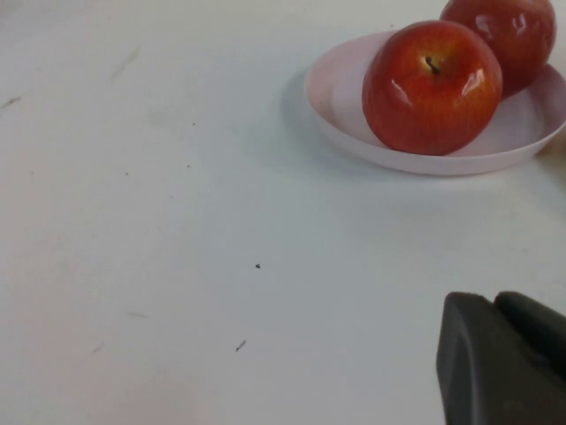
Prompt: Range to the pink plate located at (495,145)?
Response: 0.355 metres

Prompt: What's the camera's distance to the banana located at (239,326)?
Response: I can't see the banana here.

